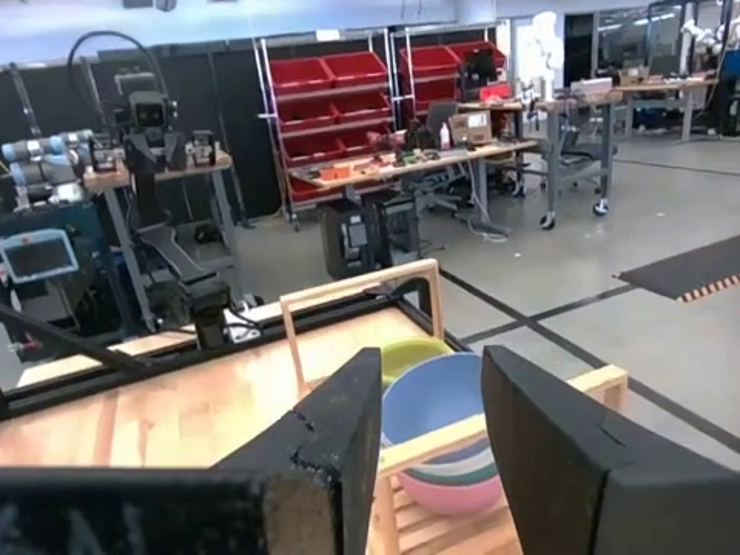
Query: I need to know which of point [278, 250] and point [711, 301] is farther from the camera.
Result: point [278, 250]
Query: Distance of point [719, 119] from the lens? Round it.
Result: 6.0 m
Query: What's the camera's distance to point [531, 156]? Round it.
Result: 4.5 m
